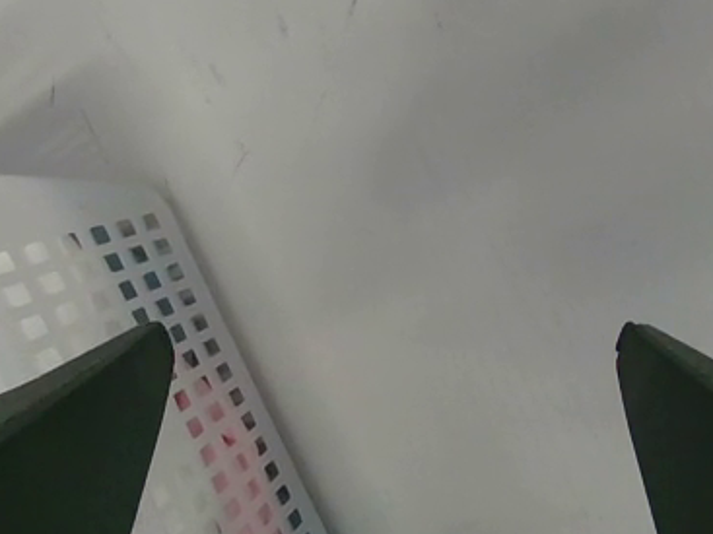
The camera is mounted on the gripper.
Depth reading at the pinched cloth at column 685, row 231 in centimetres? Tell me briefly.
The camera can't see the pinched cloth from here.
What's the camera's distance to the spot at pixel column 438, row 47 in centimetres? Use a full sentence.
Relative to the camera, the spot at pixel column 438, row 47 sits at a depth of 22.7 cm.
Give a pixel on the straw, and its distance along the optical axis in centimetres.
I can't spot any straw.
